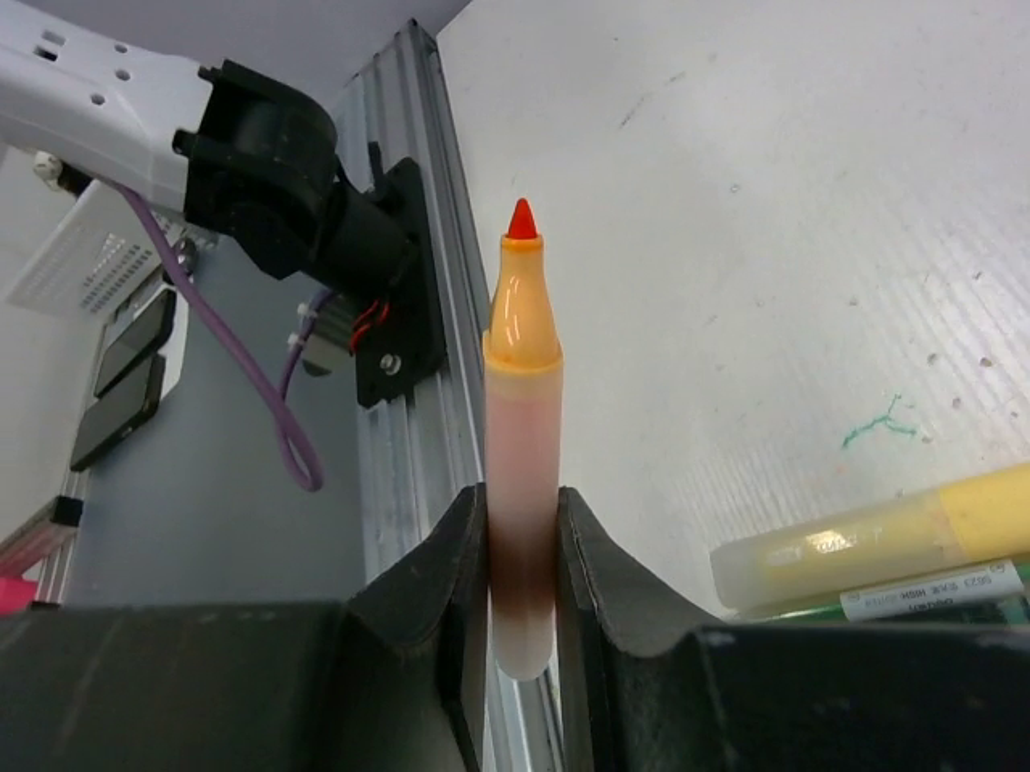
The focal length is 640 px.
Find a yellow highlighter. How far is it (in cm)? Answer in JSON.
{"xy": [971, 521], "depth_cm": 18.0}
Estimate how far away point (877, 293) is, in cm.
23.8
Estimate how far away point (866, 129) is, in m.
0.266
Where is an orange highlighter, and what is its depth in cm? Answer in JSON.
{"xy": [520, 341], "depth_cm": 10.3}
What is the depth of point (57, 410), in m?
0.796
